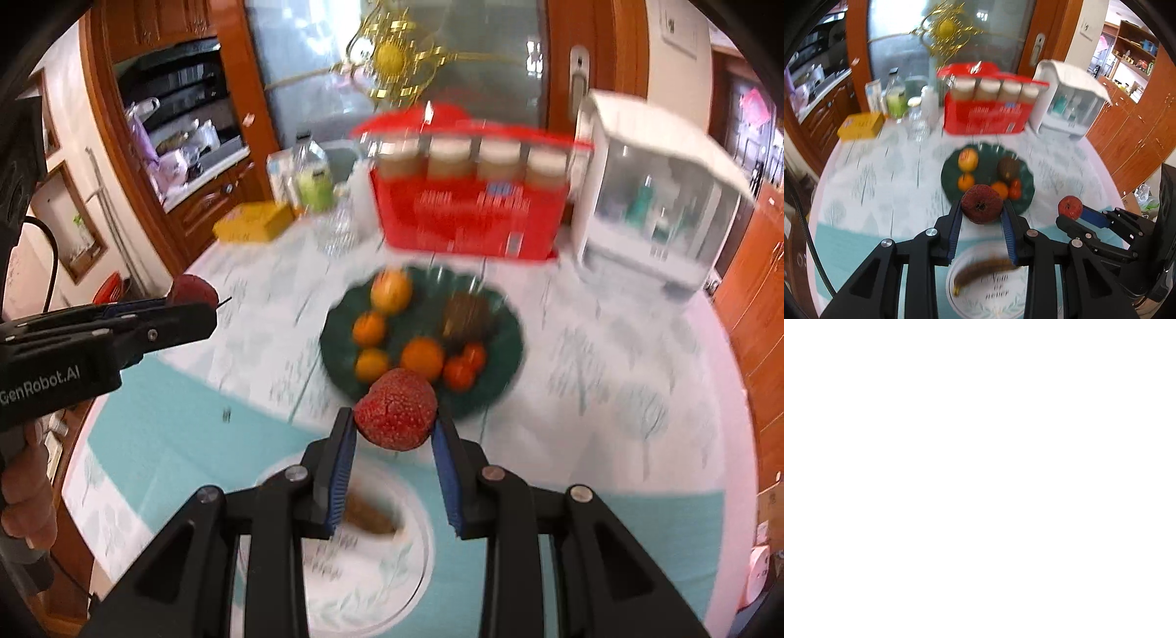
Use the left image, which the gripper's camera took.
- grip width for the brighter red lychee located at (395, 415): 3.0 cm
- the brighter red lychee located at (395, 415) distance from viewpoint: 10.5 cm
